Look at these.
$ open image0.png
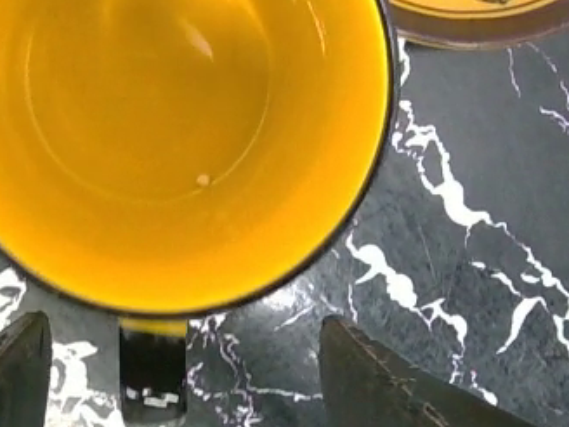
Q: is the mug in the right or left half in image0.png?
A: Left
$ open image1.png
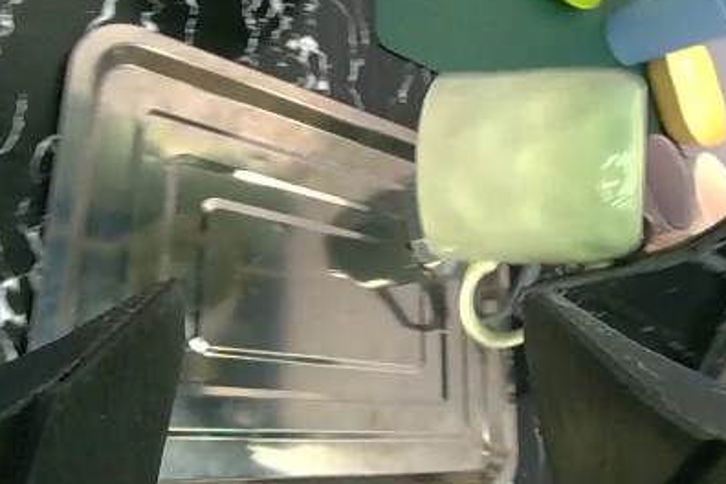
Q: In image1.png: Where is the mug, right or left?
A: Right
